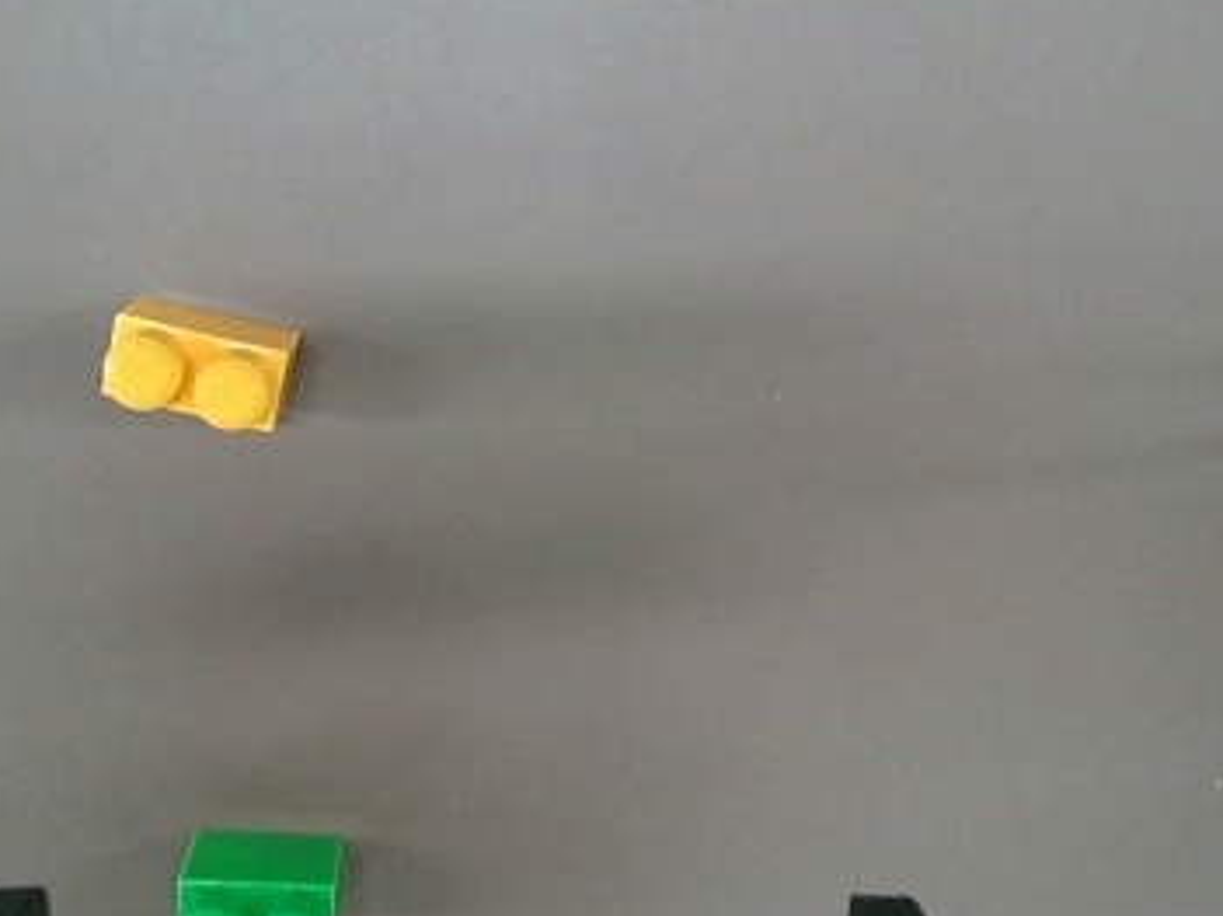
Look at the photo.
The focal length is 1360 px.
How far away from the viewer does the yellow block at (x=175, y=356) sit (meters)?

0.472 meters.

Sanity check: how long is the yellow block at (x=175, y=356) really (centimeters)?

6.3 centimeters.

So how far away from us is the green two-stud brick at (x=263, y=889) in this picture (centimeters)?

53.7 centimeters.

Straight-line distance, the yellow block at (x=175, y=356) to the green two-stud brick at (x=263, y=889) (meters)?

0.220 meters.

